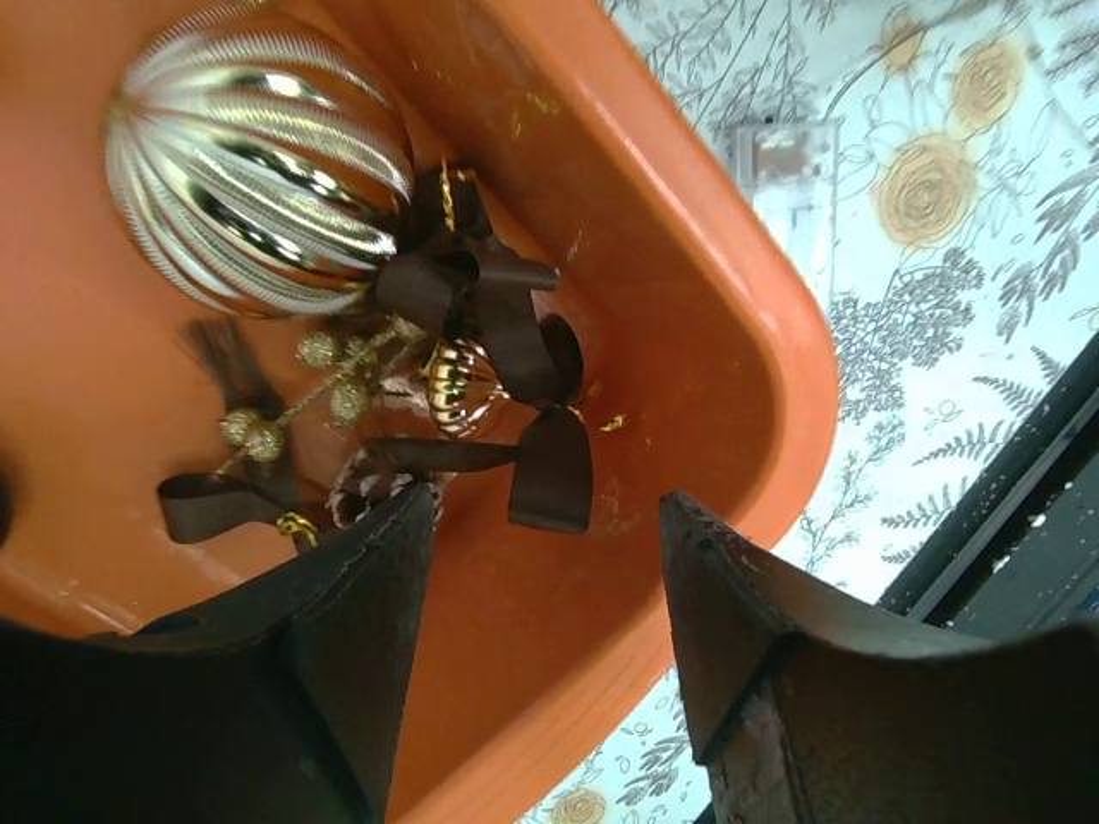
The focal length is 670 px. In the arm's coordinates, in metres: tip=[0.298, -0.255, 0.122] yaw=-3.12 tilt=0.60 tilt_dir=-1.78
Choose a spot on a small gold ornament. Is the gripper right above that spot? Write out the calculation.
Small gold ornament: pixel (467, 395)
Where the gripper would land: (534, 478)
Offset right in the image ≈ -0.015 m
Offset up in the image ≈ 0.006 m
Image right, in the arm's axes = (cos(yaw), sin(yaw)) = (cos(-3.12), sin(-3.12)) = (-1.000, -0.022)
Image up, in the arm's axes = (-sin(yaw), cos(yaw)) = (0.022, -1.000)
Move = offset right × image right + offset up × image up = -0.015 × (-1.000, -0.022) + 0.006 × (0.022, -1.000) = (0.015, -0.006) m
Target = tip + move = (0.298, -0.255) + (0.015, -0.006) = (0.313, -0.261) m
Length of the move = √(0.015² + (-0.006)²) = 0.016 m
Lined up (within 0.02 m)? 0.016 < 0.02, so yes
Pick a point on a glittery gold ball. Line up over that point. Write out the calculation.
Glittery gold ball: pixel (237, 421)
Where the gripper would land: (534, 478)
Offset right in the image ≈ -0.091 m
Offset up in the image ≈ -0.005 m, after correcting for the viewing angle (in raw pixels, the point is above the landing spot)
Image right, in the arm's axes = (cos(yaw), sin(yaw)) = (cos(-3.12), sin(-3.12)) = (-1.000, -0.022)
Image up, in the arm's axes = (-sin(yaw), cos(yaw)) = (0.022, -1.000)
Move = offset right × image right + offset up × image up = -0.091 × (-1.000, -0.022) + (-0.005) × (0.022, -1.000) = (0.091, 0.007) m
Target = tip + move = (0.298, -0.255) + (0.091, 0.007) = (0.389, -0.248) m
Length of the move = √(0.091² + 0.007²) = 0.091 m
Lined up before the move (within 0.02 m)? 0.091 ≥ 0.02, so no
